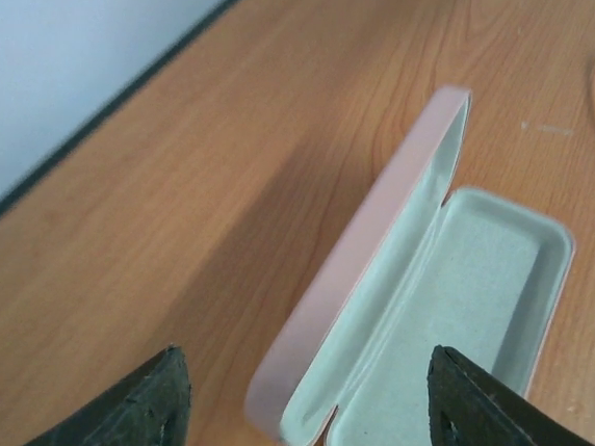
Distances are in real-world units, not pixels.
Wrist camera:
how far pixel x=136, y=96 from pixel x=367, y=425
~10.6 inches
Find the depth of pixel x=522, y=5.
~13.2 inches
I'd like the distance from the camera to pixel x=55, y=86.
~11.2 inches
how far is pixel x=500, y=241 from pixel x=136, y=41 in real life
~12.1 inches
